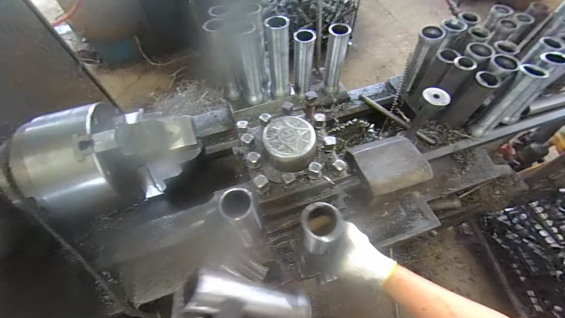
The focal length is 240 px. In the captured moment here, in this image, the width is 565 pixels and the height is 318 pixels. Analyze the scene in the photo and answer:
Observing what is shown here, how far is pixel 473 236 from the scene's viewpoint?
1254mm

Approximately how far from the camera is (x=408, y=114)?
0.703 metres

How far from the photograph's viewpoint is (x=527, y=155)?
1.325 meters

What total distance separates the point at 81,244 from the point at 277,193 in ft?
1.575

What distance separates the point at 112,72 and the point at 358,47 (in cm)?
231.5

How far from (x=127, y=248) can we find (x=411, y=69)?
88.0 centimetres

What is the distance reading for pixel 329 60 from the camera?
643 mm

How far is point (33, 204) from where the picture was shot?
39.0 cm

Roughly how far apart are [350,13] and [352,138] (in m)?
1.700

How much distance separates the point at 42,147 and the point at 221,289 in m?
0.360

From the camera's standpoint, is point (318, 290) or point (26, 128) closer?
point (26, 128)

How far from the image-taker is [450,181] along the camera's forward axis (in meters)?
0.674

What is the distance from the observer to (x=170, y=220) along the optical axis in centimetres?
56.8

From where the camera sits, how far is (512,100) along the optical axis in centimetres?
56.2

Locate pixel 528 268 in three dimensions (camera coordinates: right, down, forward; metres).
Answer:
(1.054, 0.470, 1.015)

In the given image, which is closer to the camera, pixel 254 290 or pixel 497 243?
pixel 254 290

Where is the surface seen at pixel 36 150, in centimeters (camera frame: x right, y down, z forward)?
(-38.3, -1.3, 36.9)

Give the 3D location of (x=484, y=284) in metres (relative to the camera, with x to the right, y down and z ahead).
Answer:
(1.003, 0.622, 1.178)

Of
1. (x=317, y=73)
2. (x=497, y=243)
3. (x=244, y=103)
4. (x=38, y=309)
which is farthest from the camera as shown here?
(x=497, y=243)

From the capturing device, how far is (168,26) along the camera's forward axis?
206.9 centimetres

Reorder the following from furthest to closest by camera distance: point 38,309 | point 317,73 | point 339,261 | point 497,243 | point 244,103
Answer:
point 497,243 → point 317,73 → point 244,103 → point 38,309 → point 339,261

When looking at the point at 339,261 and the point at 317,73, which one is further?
the point at 317,73

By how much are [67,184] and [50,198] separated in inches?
1.23
